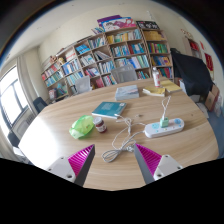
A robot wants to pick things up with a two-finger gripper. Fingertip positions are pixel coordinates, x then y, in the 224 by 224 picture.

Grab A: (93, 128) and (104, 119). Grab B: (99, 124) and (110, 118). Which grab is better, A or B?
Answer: A

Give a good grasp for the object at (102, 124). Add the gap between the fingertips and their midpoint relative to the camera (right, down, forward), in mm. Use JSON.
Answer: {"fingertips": [[93, 126], [105, 120]], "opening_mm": 75, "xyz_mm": [-72, 67, 491]}

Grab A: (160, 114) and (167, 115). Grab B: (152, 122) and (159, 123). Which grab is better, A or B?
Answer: A

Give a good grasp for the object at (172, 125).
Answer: [[158, 117], [171, 113]]

